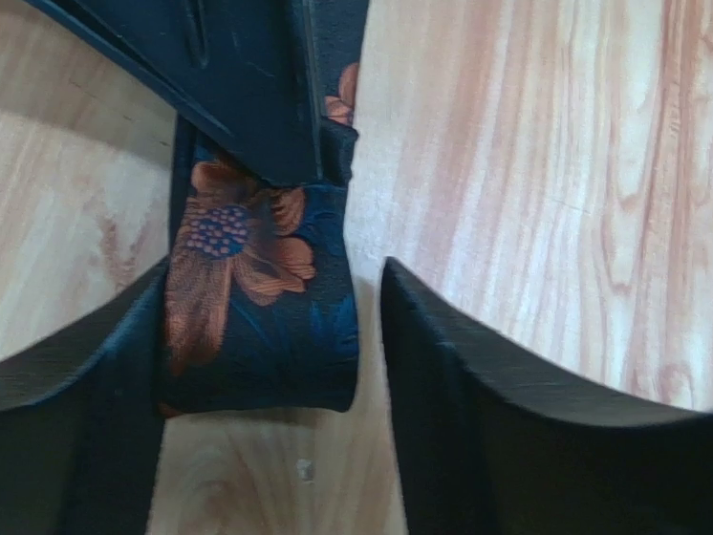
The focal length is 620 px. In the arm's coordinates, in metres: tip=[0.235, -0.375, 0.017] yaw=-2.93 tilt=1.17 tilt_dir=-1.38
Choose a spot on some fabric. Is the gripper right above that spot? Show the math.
Fabric: pixel (259, 352)
Where the gripper would land: (279, 276)
Error right in the picture ≈ -0.005 m
Error up in the picture ≈ -0.019 m
Picture right, in the arm's axes = (cos(yaw), sin(yaw)) = (cos(-2.93), sin(-2.93)) = (-0.978, -0.210)
Picture up, in the arm's axes = (-sin(yaw), cos(yaw)) = (0.210, -0.978)
Move = error right * picture right + error up * picture up = -0.005 * (-0.978, -0.210) + (-0.019) * (0.210, -0.978) = (0.001, 0.020) m
Goal = tip + move = (0.235, -0.375) + (0.001, 0.020) = (0.236, -0.355) m
Length of the move = sqrt(0.001^2 + 0.020^2) = 0.02002 m
Lined up (within 0.02 m)? 0.02002 >= 0.02, so no
